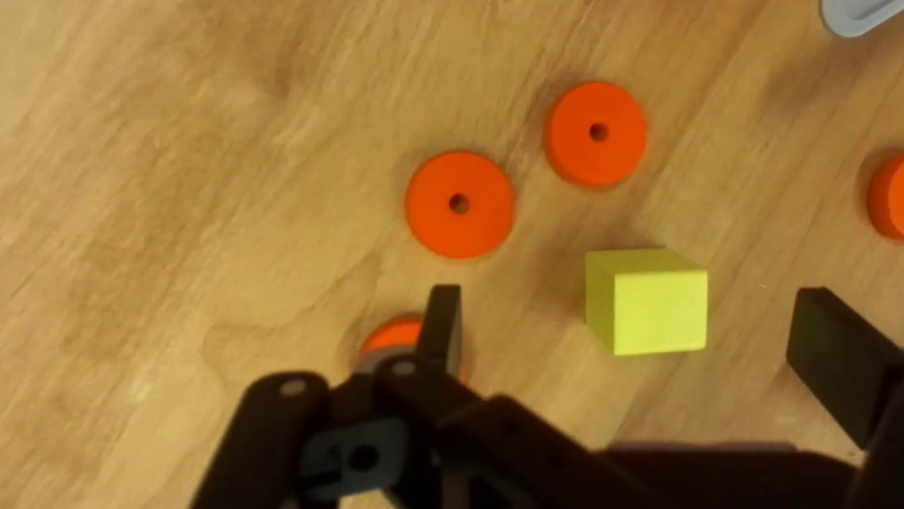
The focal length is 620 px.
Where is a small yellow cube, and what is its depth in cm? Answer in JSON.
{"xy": [661, 311], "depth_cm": 20.7}
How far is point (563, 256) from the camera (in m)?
0.229
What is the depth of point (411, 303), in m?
0.218
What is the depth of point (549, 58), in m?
0.223
